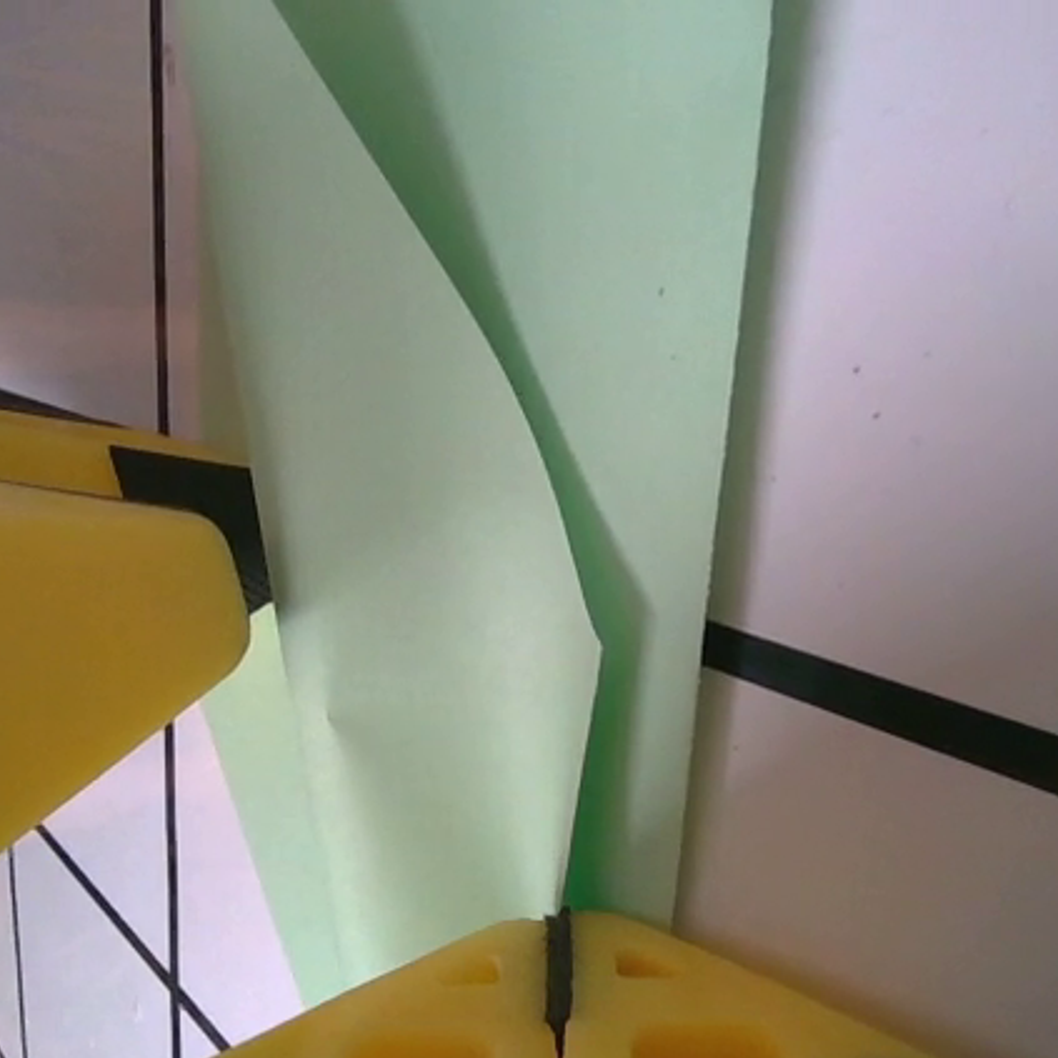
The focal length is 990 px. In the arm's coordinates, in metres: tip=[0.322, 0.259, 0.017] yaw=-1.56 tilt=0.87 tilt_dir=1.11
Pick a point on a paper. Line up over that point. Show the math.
Paper: at (408, 824)
Where the gripper would land: (610, 952)
Error right in the image ~ -0.027 m
Error up in the image ~ 0.008 m
Image right, in the arm's axes = (cos(yaw), sin(yaw)) = (cos(-1.56), sin(-1.56)) = (0.011, -1.000)
Image up, in the arm's axes = (-sin(yaw), cos(yaw)) = (1.000, 0.011)
Move = error right * image right + error up * image up = -0.027 * (0.011, -1.000) + 0.008 * (1.000, 0.011) = (0.008, 0.027) m
Goal = tip + move = (0.322, 0.259) + (0.008, 0.027) = (0.330, 0.286) m
Distance to move = sqrt(0.008**2 + 0.027**2) = 0.028 m
Lined up before the move (within 0.02 m)? 0.028 >= 0.02, so no
